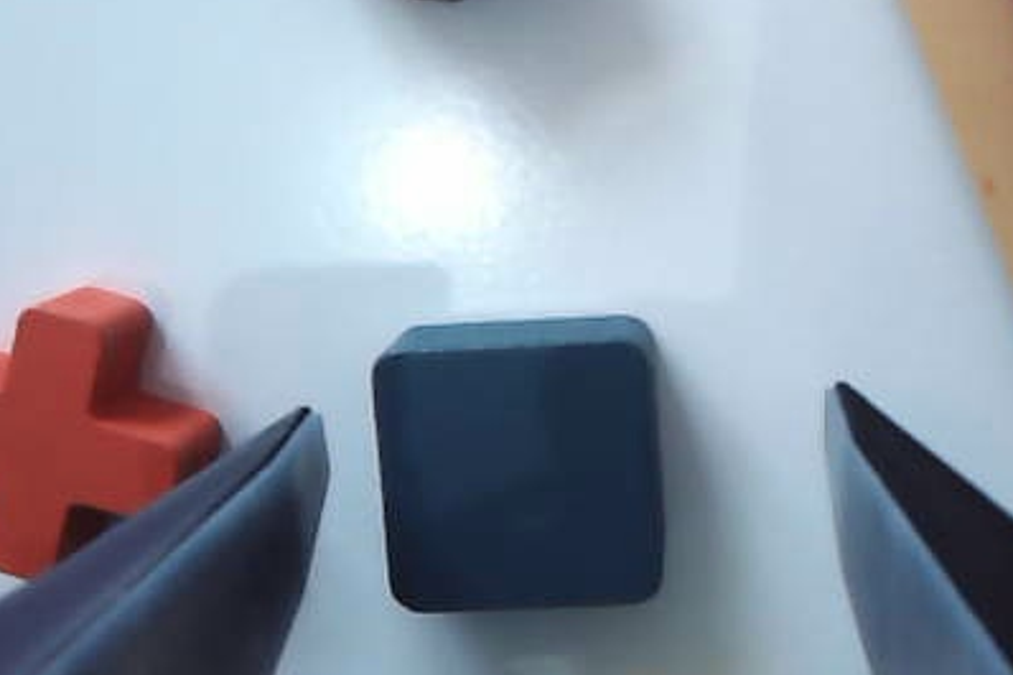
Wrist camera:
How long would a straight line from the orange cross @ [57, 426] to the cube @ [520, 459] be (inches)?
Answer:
2 in
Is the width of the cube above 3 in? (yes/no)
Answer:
no
